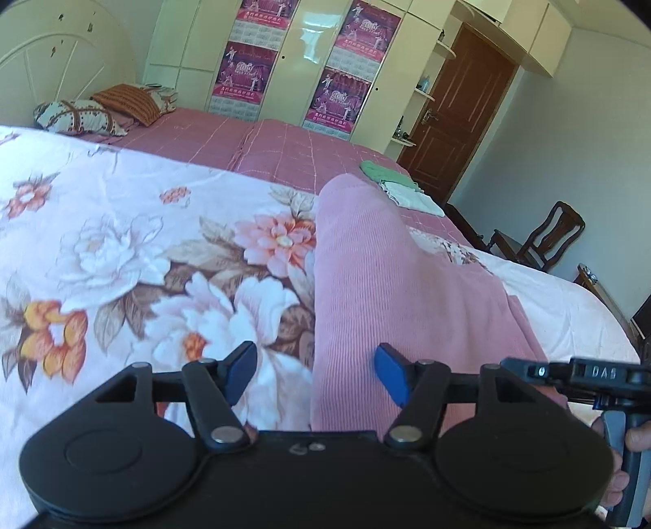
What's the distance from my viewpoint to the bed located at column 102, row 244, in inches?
Around 7.7 inches.
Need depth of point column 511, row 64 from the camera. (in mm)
Around 2088 millimetres.
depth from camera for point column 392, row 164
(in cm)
Around 172.5 centimetres.
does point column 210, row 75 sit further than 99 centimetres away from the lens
Yep.
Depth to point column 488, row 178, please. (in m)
Around 2.717 metres.
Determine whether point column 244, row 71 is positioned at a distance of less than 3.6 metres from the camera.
Yep.
